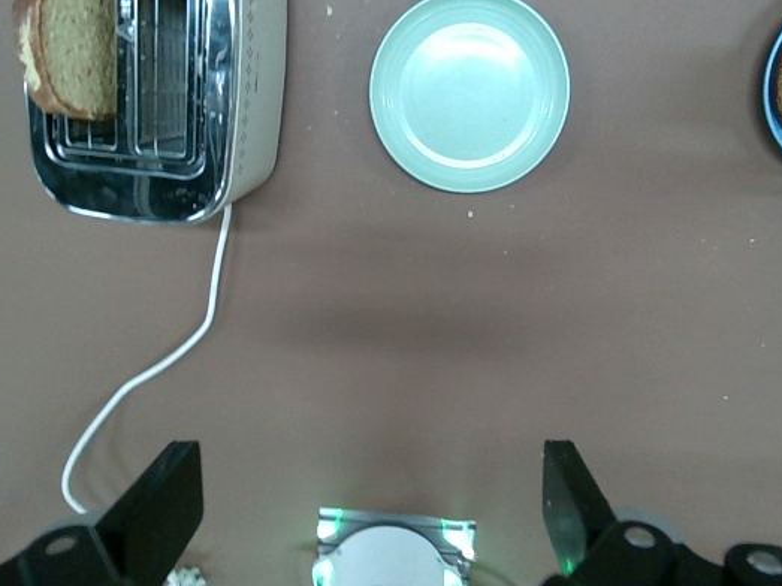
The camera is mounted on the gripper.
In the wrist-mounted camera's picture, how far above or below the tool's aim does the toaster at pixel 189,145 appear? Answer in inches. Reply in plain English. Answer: A correction of 4.1 inches up.
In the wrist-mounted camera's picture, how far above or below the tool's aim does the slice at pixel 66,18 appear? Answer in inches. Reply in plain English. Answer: A correction of 7.3 inches up.
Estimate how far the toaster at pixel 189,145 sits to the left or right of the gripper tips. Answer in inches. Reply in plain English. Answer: Estimate: 6.1 inches to the left.
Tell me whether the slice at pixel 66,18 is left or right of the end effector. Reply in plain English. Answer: Left, no doubt.
